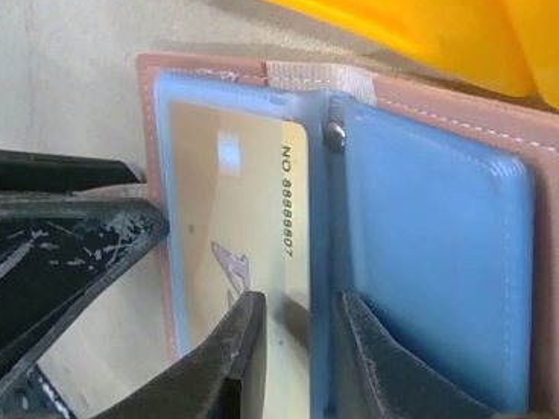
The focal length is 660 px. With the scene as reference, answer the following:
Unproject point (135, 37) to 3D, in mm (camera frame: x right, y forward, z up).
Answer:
(-43, 204, 52)

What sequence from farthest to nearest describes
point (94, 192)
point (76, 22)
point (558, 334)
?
point (76, 22) → point (94, 192) → point (558, 334)

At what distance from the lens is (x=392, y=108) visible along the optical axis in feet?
0.409

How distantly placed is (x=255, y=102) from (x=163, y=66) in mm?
58

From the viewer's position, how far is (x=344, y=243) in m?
0.140

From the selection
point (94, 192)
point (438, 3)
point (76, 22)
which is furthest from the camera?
point (76, 22)

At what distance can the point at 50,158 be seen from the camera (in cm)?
20.2

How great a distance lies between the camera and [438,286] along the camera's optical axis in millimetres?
119

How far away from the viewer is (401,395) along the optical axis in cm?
8.4

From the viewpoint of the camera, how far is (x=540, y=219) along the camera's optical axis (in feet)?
0.339

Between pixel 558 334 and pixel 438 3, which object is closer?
pixel 438 3

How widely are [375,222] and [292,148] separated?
23 millimetres

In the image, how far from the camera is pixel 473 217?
0.109 metres

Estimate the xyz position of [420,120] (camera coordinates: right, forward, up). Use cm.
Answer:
(2.6, 12.0, 1.6)

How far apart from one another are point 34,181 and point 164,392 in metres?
0.131

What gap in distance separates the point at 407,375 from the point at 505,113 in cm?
4.4

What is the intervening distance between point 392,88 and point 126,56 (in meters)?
0.115

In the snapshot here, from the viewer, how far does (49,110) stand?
0.871 feet

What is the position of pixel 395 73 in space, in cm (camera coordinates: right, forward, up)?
(2.3, 13.2, 2.7)

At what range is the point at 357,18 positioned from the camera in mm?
95

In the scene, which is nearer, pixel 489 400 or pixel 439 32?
pixel 439 32

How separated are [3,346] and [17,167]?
0.175ft

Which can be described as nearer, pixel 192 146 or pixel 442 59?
pixel 442 59
